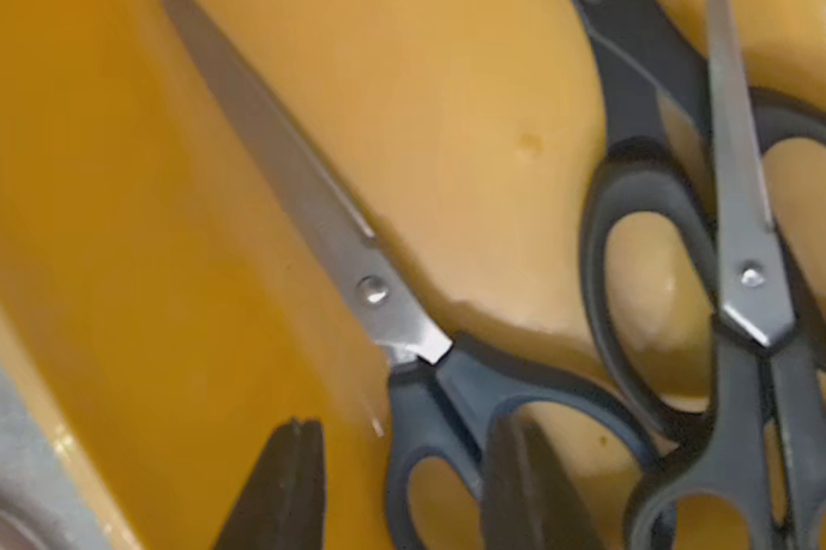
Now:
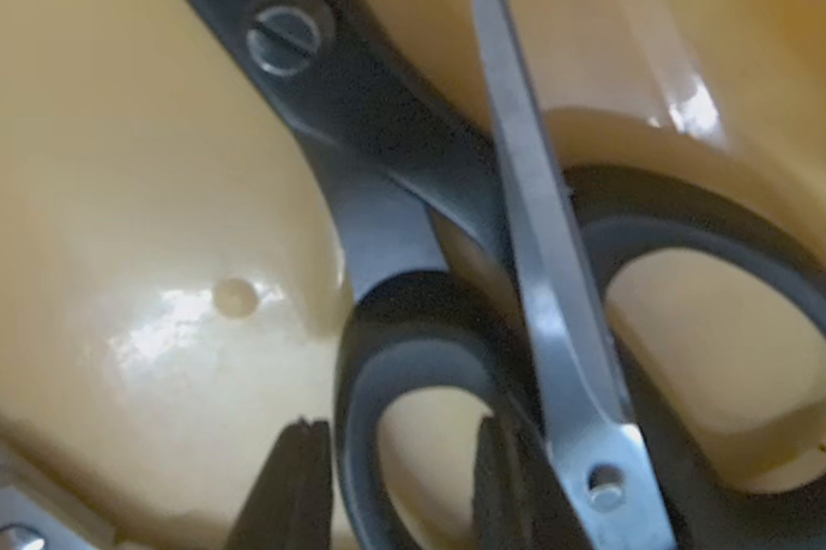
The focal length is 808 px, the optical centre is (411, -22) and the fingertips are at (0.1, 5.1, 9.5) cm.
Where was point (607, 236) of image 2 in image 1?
[767, 122]
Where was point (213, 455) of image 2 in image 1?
[494, 262]
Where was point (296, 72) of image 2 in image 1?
out of view
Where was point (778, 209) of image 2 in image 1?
out of view
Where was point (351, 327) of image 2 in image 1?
[602, 165]
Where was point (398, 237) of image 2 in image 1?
[650, 109]
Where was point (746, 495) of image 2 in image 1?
out of view
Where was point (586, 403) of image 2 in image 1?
[745, 214]
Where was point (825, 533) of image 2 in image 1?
out of view
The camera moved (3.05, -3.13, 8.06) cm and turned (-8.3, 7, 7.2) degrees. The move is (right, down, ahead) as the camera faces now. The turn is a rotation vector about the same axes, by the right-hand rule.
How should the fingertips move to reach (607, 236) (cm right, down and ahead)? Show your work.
Same point in image 1: (767, 122)
Lens distortion: small
Without the rotation = (767, 122) rotated by (8.3, -7, -7.2) degrees = (659, -37)
Disparity in y = -37 - 236 = -273 px
Pixels from centre = -37 - (-22) = -15 px
Depth = (focal length · move down - pixels from centre · move ahead) / disparity = (808 · (-3.13) - (-15) · 8.06) / (-273) = (-2529.04 - (-120.9)) / (-273) = -2408.14 / (-273) = 8.8 cm
Right of the camera ≈ 2.1 cm
Down from the camera ≈ 2.6 cm
From the fingertips = (right, down, depth) - fingertips = (2.1, 2.6, 8.8) - (0.1, 5.1, 9.5) = (2.0, -2.5, -0.7) cm
Between the fingers? no
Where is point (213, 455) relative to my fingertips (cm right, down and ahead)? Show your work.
Same point in image 1: (494, 262)
Lens distortion: small
Without the rotation = (494, 262) rotated by (8.3, -7, -7.2) degrees = (420, 129)
Disparity in y = 129 - 455 = -326 px
Pixels from centre = 129 - (-22) = 151 px
Depth = (focal length · move down - pixels from centre · move ahead) / disparity = (808 · (-3.13) - 151 · 8.06) / (-326) = (-2529.04 - 1217.06) / (-326) = -3746.1 / (-326) = 11.5 cm
Right of the camera ≈ -2.8 cm
Down from the camera ≈ 6.3 cm
From the fingertips = (right, down, depth) - fingertips = (-2.8, 6.3, 11.5) - (0.1, 5.1, 9.5) = (-2.9, 1.2, 2.0) cm
Between the fingers? no
